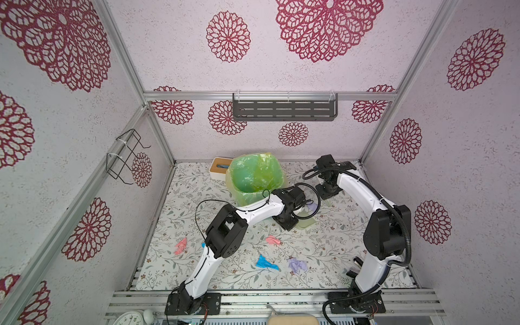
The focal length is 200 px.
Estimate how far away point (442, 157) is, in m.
0.746
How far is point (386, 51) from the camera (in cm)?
81.9
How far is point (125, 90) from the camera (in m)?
0.845
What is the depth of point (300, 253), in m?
0.888
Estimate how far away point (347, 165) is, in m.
0.666
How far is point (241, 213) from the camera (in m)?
0.568
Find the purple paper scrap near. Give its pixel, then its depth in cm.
(296, 264), 83.7 cm
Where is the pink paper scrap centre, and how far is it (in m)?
(271, 239), 0.906 m
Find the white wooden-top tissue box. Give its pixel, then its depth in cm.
(218, 166), 114.0 cm
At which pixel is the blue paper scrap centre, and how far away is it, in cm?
(262, 261), 86.1 cm
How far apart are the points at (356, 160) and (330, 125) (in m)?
0.322
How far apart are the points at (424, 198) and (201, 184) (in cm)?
104.7
